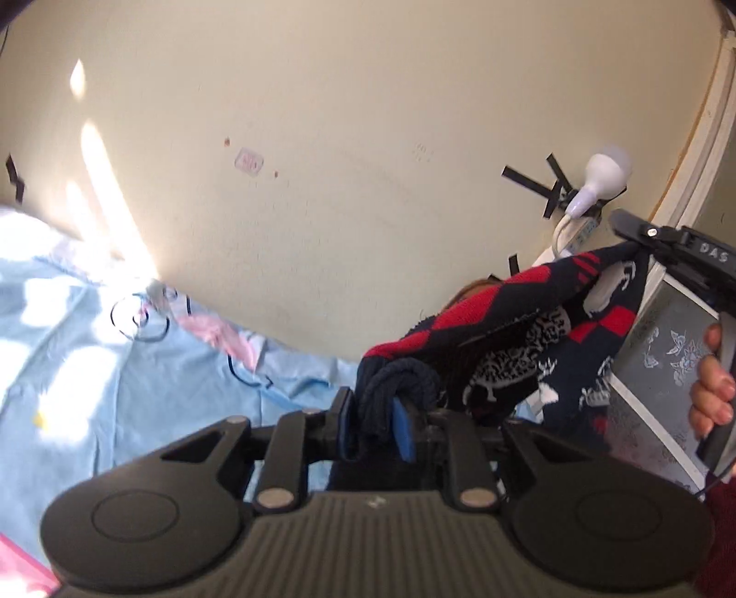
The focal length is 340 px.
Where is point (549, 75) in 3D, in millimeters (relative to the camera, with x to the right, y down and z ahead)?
(272, -380, 391)

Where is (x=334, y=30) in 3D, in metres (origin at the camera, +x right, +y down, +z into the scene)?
(-0.051, -0.343, 0.304)

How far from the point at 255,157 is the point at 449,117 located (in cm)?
25.8

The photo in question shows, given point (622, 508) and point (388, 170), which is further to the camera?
point (388, 170)

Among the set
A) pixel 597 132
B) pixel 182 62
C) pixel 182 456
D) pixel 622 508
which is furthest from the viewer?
pixel 597 132

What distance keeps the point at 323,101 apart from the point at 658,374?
0.825m

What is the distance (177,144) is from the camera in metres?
0.327

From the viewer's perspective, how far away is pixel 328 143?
38.2 centimetres

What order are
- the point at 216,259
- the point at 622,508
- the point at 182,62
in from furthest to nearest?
1. the point at 216,259
2. the point at 182,62
3. the point at 622,508

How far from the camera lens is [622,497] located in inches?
1.93

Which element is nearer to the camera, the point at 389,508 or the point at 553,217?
the point at 389,508

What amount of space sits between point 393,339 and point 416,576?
0.522 meters

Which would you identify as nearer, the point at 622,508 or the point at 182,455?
the point at 622,508

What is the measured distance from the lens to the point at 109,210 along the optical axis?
13.17 inches

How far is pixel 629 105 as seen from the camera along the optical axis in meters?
0.449

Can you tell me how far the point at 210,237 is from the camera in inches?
15.77

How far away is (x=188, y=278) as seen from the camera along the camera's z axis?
418 millimetres

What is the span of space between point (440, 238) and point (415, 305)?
115 millimetres

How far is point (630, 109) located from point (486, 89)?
0.380 m

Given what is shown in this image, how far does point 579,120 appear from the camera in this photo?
44.3 cm

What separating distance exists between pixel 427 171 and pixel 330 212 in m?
0.142

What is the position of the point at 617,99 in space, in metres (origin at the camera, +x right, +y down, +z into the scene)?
(0.464, -0.418, 0.437)

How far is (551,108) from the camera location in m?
0.422
